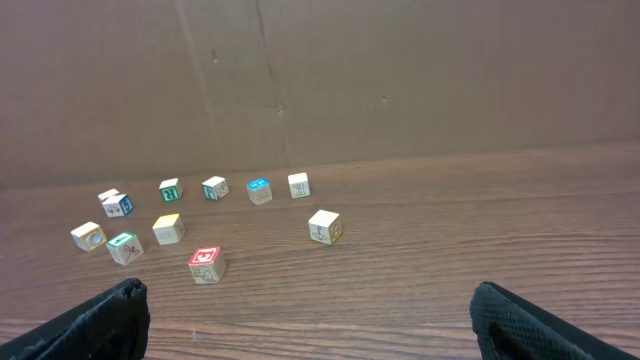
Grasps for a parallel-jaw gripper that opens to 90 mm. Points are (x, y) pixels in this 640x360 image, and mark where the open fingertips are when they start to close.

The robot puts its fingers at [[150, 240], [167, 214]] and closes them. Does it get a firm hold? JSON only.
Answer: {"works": false, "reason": "slips"}

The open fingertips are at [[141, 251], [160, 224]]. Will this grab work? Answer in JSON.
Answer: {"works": false, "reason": "misses"}

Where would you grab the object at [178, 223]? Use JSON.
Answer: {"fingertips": [[148, 238], [194, 232]]}

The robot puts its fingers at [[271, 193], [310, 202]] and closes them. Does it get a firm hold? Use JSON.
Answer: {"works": false, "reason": "slips"}

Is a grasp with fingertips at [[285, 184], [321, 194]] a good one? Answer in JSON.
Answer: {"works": true}

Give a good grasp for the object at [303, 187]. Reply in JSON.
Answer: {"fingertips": [[285, 194], [315, 188]]}

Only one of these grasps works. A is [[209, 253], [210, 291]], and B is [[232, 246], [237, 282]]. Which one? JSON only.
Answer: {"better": "A", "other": "slips"}

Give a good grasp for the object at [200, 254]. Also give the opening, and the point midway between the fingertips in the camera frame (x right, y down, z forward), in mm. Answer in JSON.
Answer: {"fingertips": [[184, 277], [235, 264]], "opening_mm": 62, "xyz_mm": [-128, 110, 387]}

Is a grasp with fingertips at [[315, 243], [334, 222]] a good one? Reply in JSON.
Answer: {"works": true}

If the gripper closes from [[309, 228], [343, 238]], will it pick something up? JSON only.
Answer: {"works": true}

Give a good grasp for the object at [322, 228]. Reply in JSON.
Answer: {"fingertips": [[302, 237], [351, 231]]}

